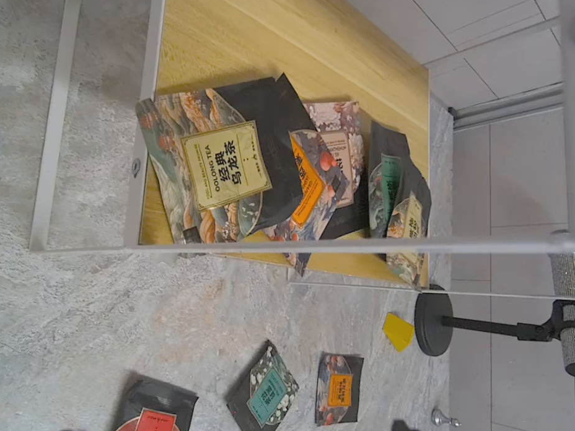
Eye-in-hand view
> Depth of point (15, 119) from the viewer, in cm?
28.4
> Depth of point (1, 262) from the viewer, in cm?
27.3
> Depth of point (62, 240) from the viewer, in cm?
30.4
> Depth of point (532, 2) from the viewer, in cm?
60.1
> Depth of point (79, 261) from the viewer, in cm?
31.2
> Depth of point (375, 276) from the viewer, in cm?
32.4
